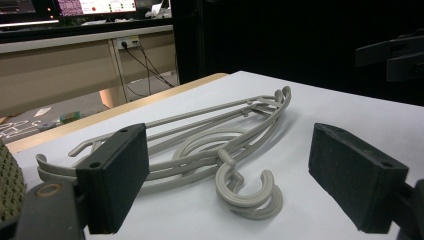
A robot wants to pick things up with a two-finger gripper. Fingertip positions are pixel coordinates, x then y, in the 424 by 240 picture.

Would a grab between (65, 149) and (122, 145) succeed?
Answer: No

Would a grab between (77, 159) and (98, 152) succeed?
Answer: No

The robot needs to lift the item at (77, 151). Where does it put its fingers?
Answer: [[85, 162], [91, 150]]

